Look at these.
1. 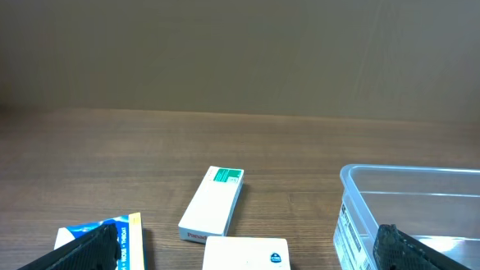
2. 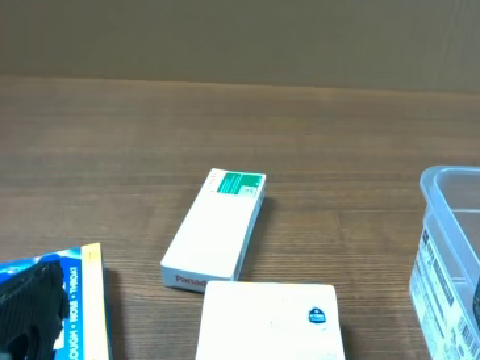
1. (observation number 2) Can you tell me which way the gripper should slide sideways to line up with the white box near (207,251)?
left
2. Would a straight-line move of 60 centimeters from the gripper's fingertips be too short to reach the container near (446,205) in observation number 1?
nope
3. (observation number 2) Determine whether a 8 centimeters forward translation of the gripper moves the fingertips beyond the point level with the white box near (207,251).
nope
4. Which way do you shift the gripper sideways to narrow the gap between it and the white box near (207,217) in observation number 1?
left
